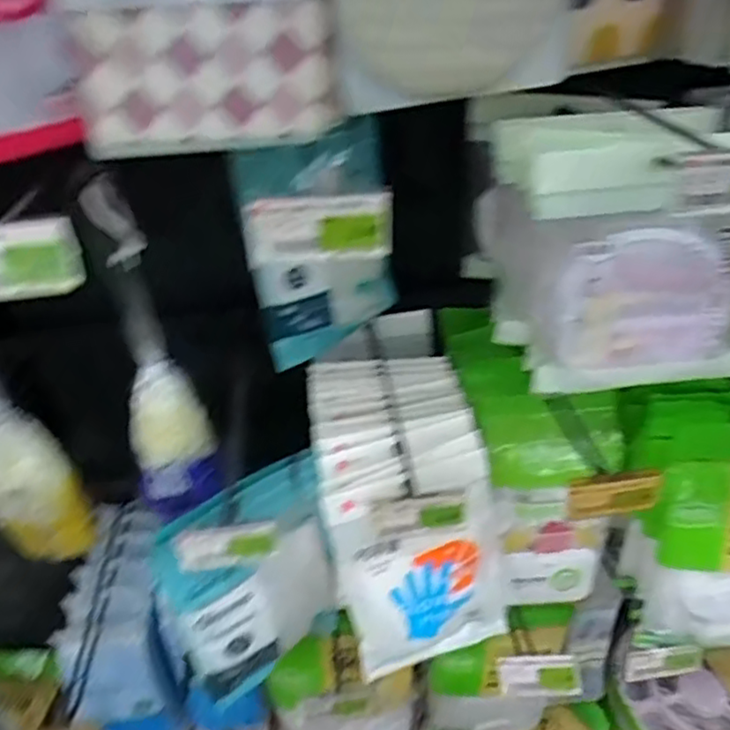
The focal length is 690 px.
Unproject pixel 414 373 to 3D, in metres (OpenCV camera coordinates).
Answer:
(0.055, 0.009, 0.761)

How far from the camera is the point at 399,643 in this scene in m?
0.68

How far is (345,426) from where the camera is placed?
697 millimetres

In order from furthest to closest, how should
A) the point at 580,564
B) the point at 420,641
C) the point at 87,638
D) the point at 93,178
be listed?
the point at 87,638, the point at 580,564, the point at 420,641, the point at 93,178

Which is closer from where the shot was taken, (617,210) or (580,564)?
(617,210)

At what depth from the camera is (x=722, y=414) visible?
2.237 ft

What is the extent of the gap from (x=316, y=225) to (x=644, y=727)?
1160mm

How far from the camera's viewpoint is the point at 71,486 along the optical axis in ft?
2.33

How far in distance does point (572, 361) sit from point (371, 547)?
0.809 feet

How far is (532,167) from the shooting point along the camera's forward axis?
526 millimetres

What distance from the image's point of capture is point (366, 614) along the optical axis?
2.170ft

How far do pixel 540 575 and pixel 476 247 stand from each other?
1.228 feet

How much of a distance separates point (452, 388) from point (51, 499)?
1.405 ft

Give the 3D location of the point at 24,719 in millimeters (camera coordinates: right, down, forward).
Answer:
(-570, 594, 1150)

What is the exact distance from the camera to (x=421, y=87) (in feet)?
1.46

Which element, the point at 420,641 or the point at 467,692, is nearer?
the point at 420,641

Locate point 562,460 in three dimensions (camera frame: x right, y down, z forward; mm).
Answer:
(204, 99, 710)

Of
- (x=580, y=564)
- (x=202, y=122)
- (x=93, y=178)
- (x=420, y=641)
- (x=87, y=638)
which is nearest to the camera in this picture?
(x=202, y=122)

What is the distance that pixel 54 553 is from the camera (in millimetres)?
729

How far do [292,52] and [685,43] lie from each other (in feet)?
1.17

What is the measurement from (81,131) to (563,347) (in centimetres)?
40.0

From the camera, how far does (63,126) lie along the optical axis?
1.411ft

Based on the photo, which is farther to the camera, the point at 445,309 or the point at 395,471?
the point at 445,309
